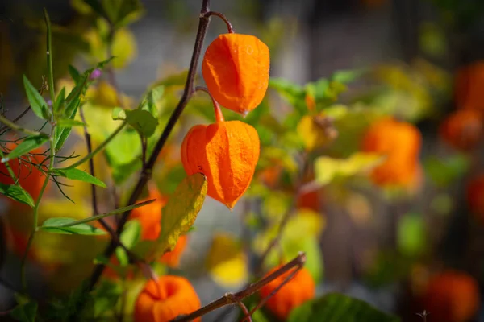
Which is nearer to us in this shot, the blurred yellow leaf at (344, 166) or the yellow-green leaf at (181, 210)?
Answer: Going with the yellow-green leaf.
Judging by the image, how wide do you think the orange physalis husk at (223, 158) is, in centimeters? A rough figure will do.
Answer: Something like 4 centimeters.
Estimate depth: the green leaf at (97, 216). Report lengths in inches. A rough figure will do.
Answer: I'd estimate 15 inches.
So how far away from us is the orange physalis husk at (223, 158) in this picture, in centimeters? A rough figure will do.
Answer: Roughly 38 centimeters.
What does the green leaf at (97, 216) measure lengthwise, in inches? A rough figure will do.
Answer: Estimated 3 inches.
